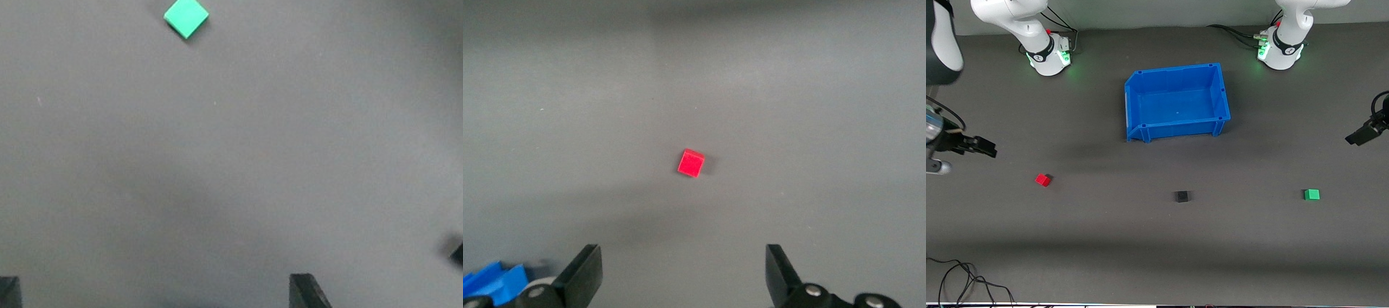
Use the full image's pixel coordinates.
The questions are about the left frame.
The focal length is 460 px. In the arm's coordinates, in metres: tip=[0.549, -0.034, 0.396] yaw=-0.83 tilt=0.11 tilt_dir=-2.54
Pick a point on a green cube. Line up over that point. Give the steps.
Green cube: at (185, 17)
Where the gripper would land: (182, 117)
Gap right in the image ≈ 0.007 m
Gap up in the image ≈ 0.117 m
Image right, in the arm's axes = (cos(yaw), sin(yaw)) = (cos(-0.83), sin(-0.83)) = (0.675, -0.738)
Image up, in the arm's axes = (-sin(yaw), cos(yaw)) = (0.738, 0.675)
Move = gap right × image right + gap up × image up = 0.007 × (0.675, -0.738) + 0.117 × (0.738, 0.675) = (0.091, 0.074) m
Goal = tip + move = (0.549, -0.034) + (0.091, 0.074) = (0.640, 0.040) m
Distance to move = √(0.091² + 0.074²) = 0.117 m
Already lined up (within 0.02 m)? 0.117 ≥ 0.02, so no
